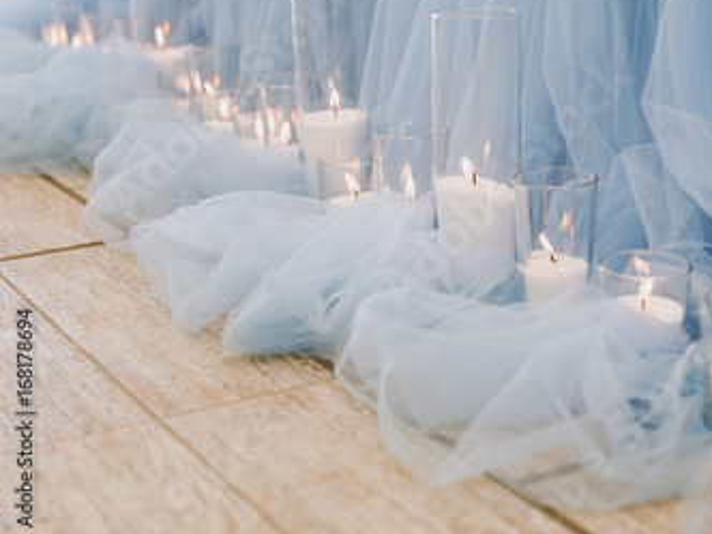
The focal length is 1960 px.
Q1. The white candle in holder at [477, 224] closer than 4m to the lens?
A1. Yes.

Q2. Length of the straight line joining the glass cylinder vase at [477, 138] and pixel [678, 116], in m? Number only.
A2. 0.19

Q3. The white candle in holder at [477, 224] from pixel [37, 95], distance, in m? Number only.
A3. 0.76

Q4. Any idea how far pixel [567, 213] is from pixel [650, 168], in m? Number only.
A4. 0.15

